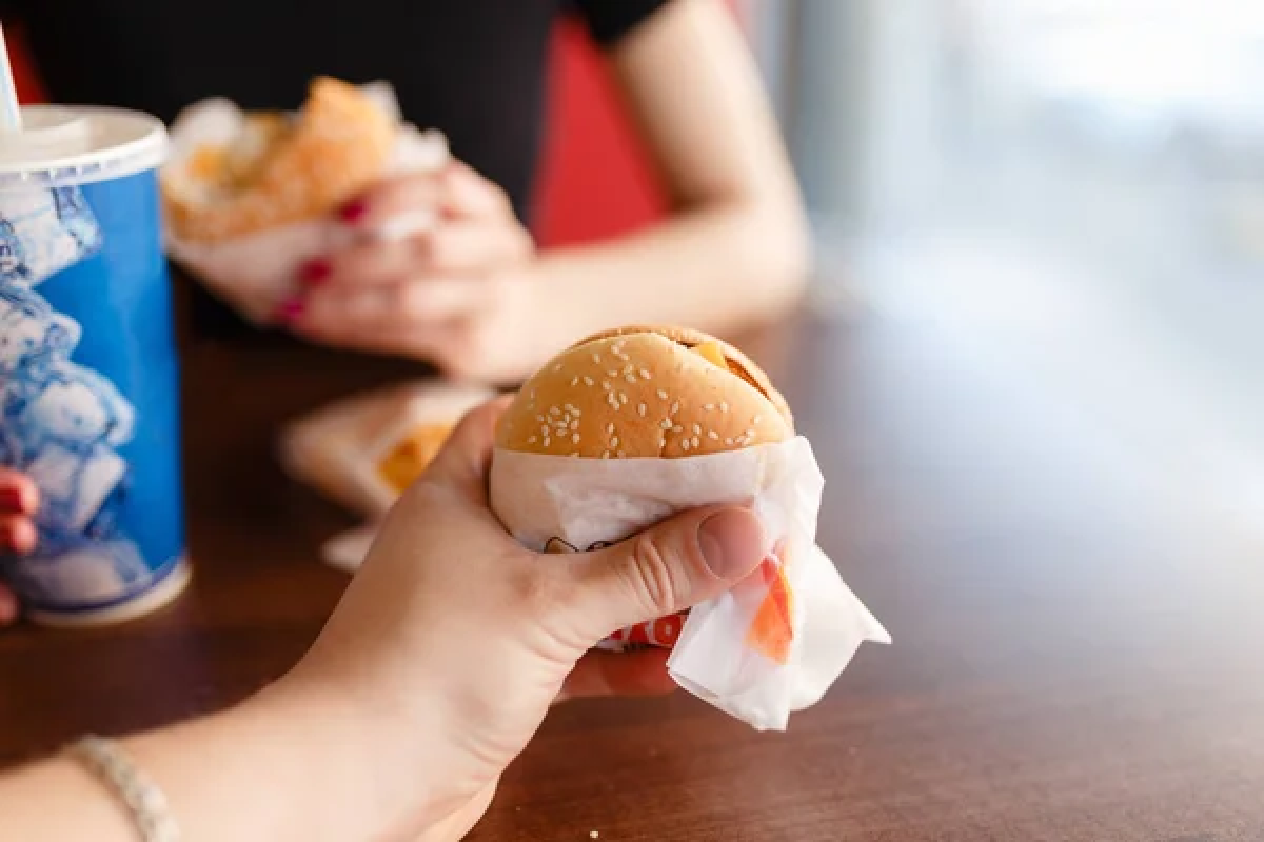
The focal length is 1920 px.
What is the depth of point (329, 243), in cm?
84.5
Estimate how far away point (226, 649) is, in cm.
70.9
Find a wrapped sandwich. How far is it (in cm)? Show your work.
Pixel: (677, 459)
Edge pixels: (563, 354), (833, 678)
Apparent size = √((833 - 563)² + (678 - 354)²) = 422 px
Real size ≈ 13.3 cm
Depth = focal length × real size / apparent size = 1920 × 13.3 / 422 = 60.5 cm
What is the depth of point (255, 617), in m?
0.731
